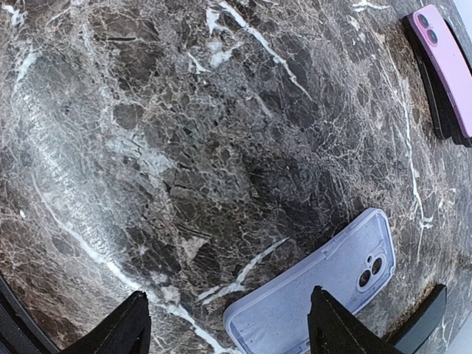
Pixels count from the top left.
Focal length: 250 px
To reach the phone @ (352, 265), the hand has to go right.
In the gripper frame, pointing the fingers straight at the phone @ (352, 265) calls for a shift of 9.8 centimeters to the right and 5.3 centimeters down.
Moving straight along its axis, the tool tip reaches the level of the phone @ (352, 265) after 6.8 centimeters.
